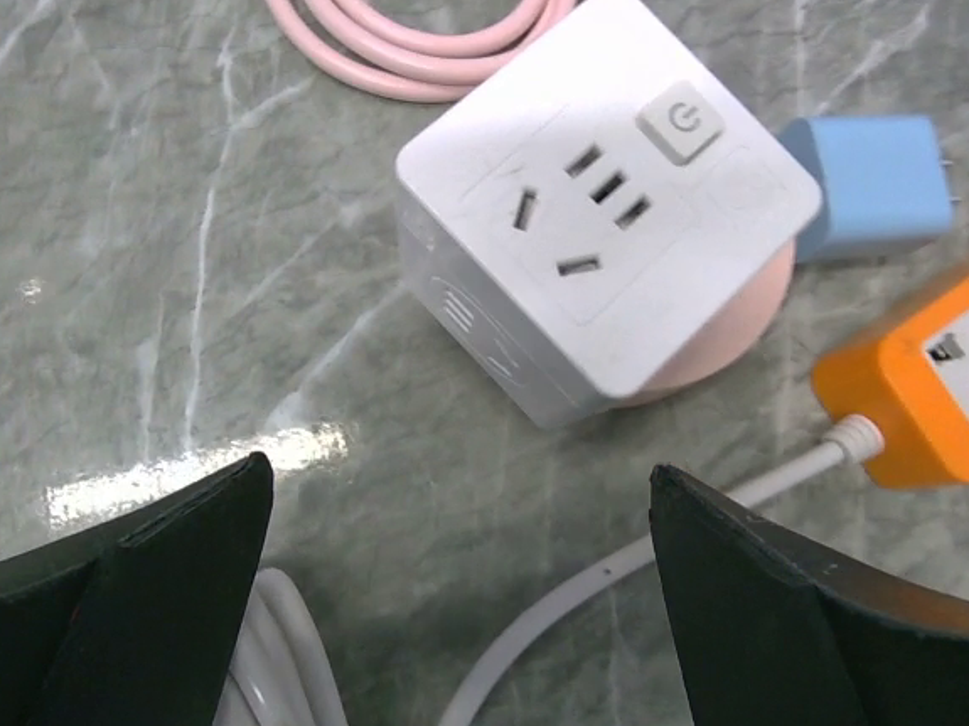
Suppose the blue adapter and the white cube socket switched positions. On which side of the blue adapter would the white cube socket then be, right or left? Answer: right
To close the sideways distance to the blue adapter, should the arm shift right or left as seen by the wrist camera? Answer: right
Which vertical edge of the picture, left or right, is nearest to the orange power strip? Answer: right
To separate the orange power strip from the gripper, is it good advice to move the orange power strip toward the camera image's right? Answer: yes
